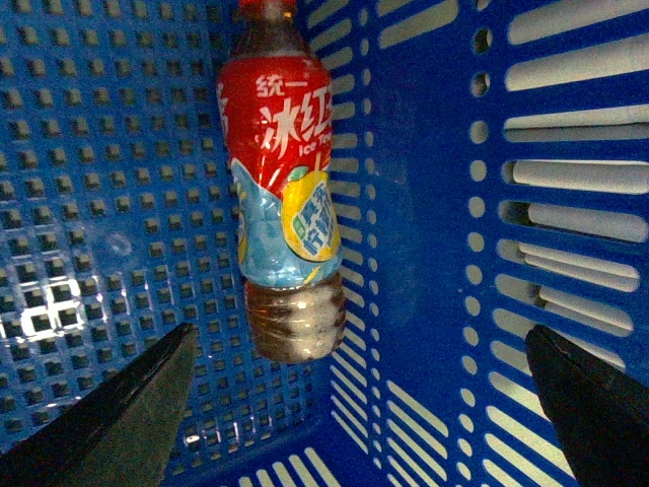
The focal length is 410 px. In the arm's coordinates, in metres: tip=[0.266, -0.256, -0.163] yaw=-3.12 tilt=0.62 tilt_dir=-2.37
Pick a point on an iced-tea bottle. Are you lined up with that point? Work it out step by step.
Iced-tea bottle: at (285, 192)
Spot straight below the gripper: (202, 251)
Offset right in the image ≈ 0.032 m
Offset up in the image ≈ 0.038 m
Image right, in the arm's axes = (cos(yaw), sin(yaw)) = (cos(-3.12), sin(-3.12)) = (-1.000, -0.022)
Image up, in the arm's axes = (-sin(yaw), cos(yaw)) = (0.022, -1.000)
Move = offset right × image right + offset up × image up = 0.032 × (-1.000, -0.022) + 0.038 × (0.022, -1.000) = (-0.031, -0.039) m
New position = tip + move = (0.266, -0.256) + (-0.031, -0.039) = (0.235, -0.295) m
Length of the move = √((-0.031)² + (-0.039)²) = 0.050 m
Lined up (within 0.02 m)? 0.050 ≥ 0.02, so no
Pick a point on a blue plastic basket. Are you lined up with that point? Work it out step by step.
Blue plastic basket: at (91, 153)
Spot straight below the gripper: (202, 251)
Offset right in the image ≈ -0.061 m
Offset up in the image ≈ 0.057 m
Image right, in the arm's axes = (cos(yaw), sin(yaw)) = (cos(-3.12), sin(-3.12)) = (-1.000, -0.022)
Image up, in the arm's axes = (-sin(yaw), cos(yaw)) = (0.022, -1.000)
Move = offset right × image right + offset up × image up = -0.061 × (-1.000, -0.022) + 0.057 × (0.022, -1.000) = (0.062, -0.056) m
New position = tip + move = (0.266, -0.256) + (0.062, -0.056) = (0.328, -0.312) m
Length of the move = √(0.062² + (-0.056)²) = 0.084 m
Lined up (within 0.02 m)? 0.084 ≥ 0.02, so no
